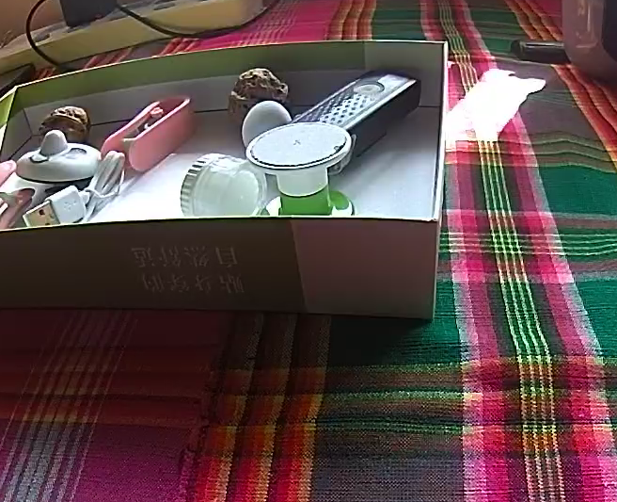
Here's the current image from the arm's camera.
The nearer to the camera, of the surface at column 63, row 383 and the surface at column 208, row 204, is the surface at column 63, row 383.
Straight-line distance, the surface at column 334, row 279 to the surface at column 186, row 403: 53 millimeters.
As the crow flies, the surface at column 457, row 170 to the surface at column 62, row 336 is 163 millimeters.
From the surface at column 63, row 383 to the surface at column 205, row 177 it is 80 millimeters.
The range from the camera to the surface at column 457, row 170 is 232 millimeters.
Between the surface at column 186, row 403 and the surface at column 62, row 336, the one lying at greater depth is the surface at column 62, row 336.
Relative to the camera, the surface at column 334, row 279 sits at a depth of 161 millimeters.
